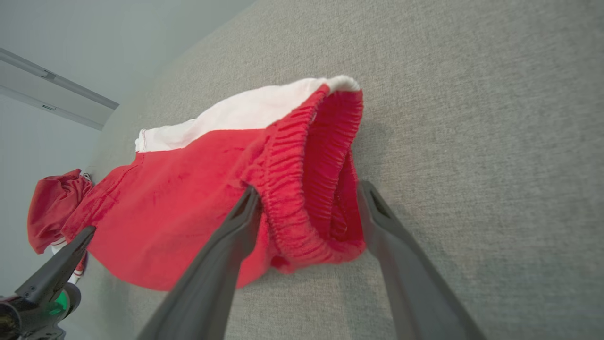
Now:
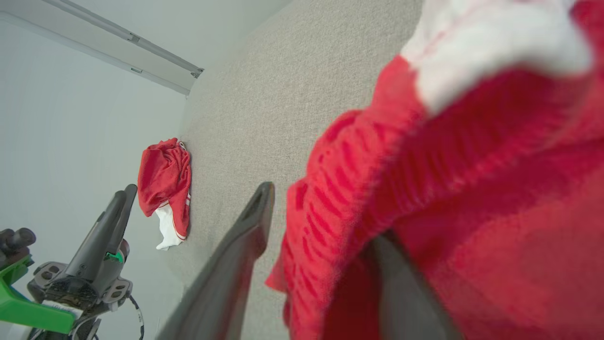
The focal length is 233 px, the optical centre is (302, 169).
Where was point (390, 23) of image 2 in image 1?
[248, 55]
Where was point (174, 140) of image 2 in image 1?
[77, 171]
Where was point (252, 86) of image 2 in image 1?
[154, 112]
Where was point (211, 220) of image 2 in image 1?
hidden
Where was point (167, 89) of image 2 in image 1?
[84, 127]
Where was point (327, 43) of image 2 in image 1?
[209, 72]
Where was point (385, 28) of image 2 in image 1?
[245, 59]
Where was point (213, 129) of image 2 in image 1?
[118, 155]
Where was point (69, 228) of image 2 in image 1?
out of view
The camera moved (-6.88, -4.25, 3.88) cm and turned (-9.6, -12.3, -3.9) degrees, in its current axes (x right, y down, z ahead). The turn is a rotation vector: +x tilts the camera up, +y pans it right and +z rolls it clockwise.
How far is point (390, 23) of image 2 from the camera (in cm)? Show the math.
Match in image 1: (248, 55)
Lens distortion: small
Corrected for the turn = (248, 55) rotated by (9.6, 12.3, 3.9) degrees = (306, 3)
Shift in x = 306 − 390 = -84 px
Pixels from centre = 306 − 302 = 4 px
Depth = (focal length × move right − pixels from centre × move ahead) / shift = (233 × (-6.88) − 4 × 3.88) / (-84) = (-1603.04 − 15.52) / (-84) = -1618.56 / (-84) = 19.3 cm
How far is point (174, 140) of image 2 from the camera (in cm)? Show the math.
Match in image 1: (77, 171)
Lens distortion: too large to triangulate
Estimated depth ≈ 46.0 cm
